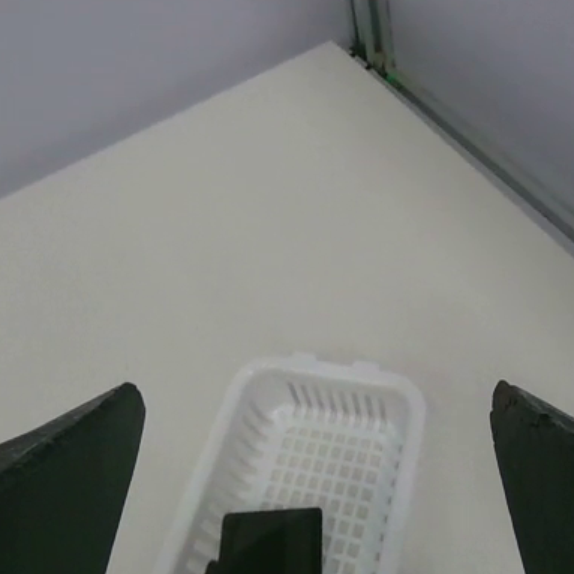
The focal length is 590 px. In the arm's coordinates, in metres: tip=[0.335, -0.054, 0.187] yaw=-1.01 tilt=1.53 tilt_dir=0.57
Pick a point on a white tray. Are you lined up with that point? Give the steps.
White tray: pixel (309, 432)
Where the gripper would land, going straight down: (390, 568)
Error right in the image ≈ -0.042 m
Error up in the image ≈ 0.078 m
Image right, in the arm's axes = (cos(yaw), sin(yaw)) = (cos(-1.01), sin(-1.01)) = (0.532, -0.847)
Image up, in the arm's axes = (-sin(yaw), cos(yaw)) = (0.847, 0.532)
Move = error right * image right + error up * image up = -0.042 * (0.532, -0.847) + 0.078 * (0.847, 0.532) = (0.044, 0.077) m
Goal = tip + move = (0.335, -0.054) + (0.044, 0.077) = (0.379, 0.023) m
Distance to move = sqrt(0.044^2 + 0.077^2) = 0.089 m
Lined up (within 0.02 m)? 0.089 >= 0.02, so no
